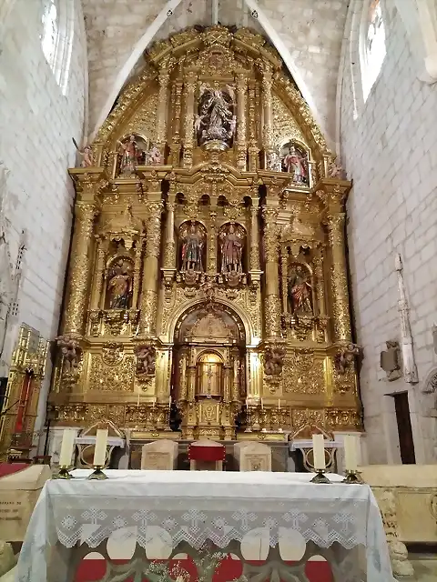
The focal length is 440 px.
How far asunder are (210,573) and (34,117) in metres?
8.96

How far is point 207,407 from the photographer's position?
32.8ft

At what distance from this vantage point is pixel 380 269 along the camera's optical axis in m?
9.42

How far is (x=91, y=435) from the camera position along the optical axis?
8844 millimetres

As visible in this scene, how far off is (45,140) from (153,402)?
20.7 feet

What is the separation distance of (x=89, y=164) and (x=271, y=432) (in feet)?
27.0

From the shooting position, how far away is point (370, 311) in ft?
32.9

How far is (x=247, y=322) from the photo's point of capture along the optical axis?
11.0m

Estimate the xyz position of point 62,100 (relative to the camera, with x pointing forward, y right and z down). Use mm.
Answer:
(10797, -3808, -4652)

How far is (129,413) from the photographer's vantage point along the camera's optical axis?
10156 millimetres

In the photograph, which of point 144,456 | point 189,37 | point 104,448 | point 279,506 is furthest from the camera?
point 189,37

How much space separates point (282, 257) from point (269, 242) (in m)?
0.55

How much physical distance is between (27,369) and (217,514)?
6596 mm

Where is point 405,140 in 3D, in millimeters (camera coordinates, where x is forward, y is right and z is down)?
(8258, 3490, -2811)

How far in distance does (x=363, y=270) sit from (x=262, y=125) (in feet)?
17.9

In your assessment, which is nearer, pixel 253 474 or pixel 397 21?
pixel 253 474

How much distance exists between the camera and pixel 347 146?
479 inches

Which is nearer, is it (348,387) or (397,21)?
(397,21)

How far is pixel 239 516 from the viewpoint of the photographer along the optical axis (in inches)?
117

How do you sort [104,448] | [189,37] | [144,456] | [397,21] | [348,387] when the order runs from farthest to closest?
[189,37], [348,387], [397,21], [144,456], [104,448]

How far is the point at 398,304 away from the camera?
26.9 ft

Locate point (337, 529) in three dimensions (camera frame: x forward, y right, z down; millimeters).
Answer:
(2973, 798, 1605)

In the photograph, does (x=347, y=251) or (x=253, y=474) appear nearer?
(x=253, y=474)
